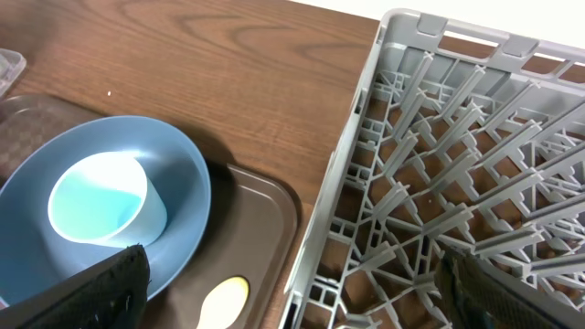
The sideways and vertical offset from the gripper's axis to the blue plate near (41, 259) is 0.24m left and 0.13m down.
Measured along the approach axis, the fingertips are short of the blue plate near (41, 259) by 0.15m.
